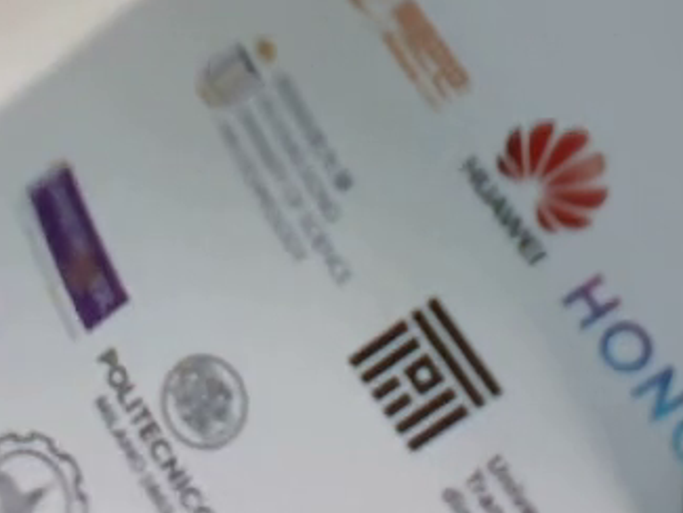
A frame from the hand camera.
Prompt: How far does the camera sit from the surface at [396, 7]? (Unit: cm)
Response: 15.3 centimetres

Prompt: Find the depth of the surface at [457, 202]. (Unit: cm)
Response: 14.5 centimetres

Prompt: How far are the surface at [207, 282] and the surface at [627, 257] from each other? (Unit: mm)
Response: 50 millimetres

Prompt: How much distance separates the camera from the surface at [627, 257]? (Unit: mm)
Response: 137 millimetres

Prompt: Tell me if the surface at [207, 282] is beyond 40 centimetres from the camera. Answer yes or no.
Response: no

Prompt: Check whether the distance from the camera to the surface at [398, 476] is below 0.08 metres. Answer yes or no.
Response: no

